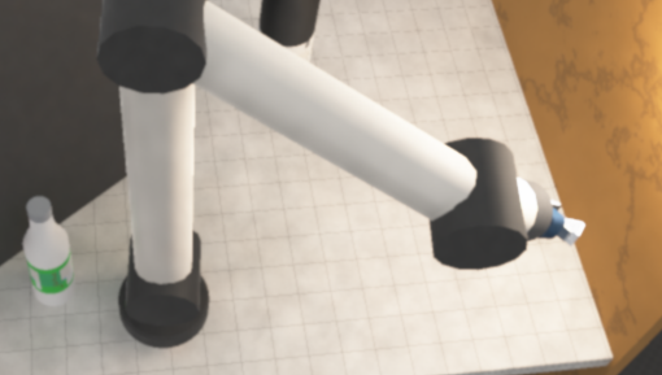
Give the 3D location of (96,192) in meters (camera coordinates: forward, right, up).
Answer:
(1.543, -0.357, -0.008)

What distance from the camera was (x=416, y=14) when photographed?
1.84 metres

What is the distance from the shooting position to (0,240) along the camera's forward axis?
1424 millimetres

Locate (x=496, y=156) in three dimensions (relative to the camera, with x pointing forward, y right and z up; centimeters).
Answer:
(109.2, 17.3, 3.3)

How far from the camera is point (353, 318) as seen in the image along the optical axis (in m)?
1.51

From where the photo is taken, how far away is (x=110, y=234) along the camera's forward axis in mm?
1526

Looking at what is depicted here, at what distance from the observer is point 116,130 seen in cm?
145.8

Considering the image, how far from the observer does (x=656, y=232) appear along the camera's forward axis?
1.39 m

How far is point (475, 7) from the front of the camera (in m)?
1.87

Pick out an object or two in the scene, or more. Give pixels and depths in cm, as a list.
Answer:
- bottle [48,254]: 133.1 cm

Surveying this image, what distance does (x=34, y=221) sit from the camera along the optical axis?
50.28 inches
